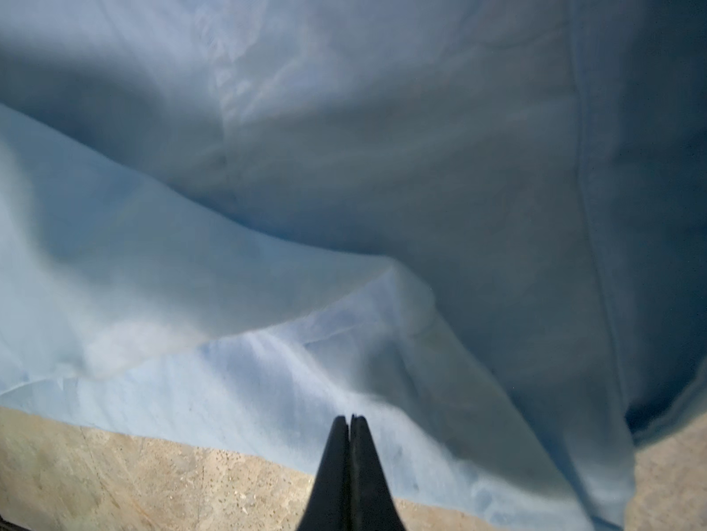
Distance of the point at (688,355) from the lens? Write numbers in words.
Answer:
three inches
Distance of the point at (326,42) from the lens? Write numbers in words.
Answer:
three inches
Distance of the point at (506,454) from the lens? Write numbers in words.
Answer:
four inches
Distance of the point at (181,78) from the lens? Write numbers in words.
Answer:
four inches
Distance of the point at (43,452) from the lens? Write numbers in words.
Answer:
twelve inches
